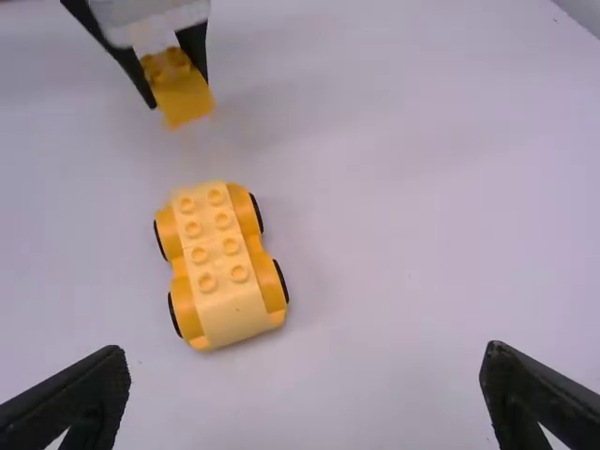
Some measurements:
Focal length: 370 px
The longest measurement of the yellow block at column 180, row 88 is around 0.04 metres.
Edge to edge, the yellow block at column 180, row 88 spans 0.03 metres.
The range from the camera to the yellow block at column 180, row 88 is 0.22 metres.
